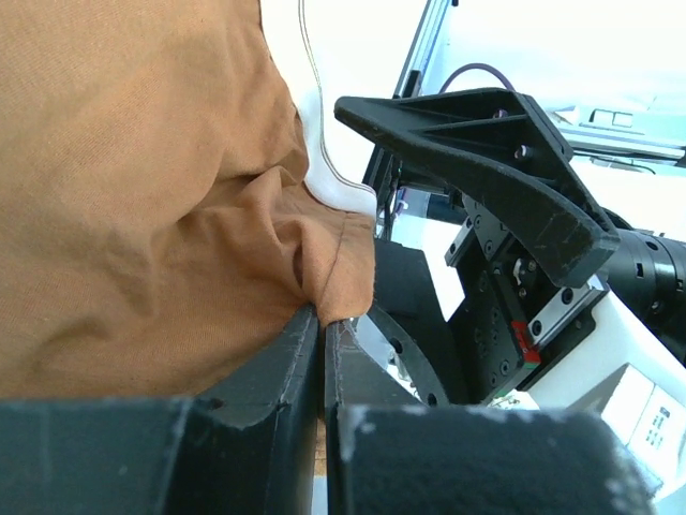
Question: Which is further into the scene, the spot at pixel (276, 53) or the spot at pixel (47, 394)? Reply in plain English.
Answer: The spot at pixel (276, 53), it's more distant.

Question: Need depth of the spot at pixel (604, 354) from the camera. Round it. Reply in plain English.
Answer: Maybe 0.16 m.

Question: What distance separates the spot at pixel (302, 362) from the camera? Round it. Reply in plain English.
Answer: It's roughly 0.10 m from the lens.

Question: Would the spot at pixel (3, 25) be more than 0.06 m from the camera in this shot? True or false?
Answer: true

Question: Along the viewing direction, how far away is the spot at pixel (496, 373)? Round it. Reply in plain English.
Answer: That's 0.20 m.

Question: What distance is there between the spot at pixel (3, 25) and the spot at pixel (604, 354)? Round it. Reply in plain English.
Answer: Around 0.19 m, point to point.

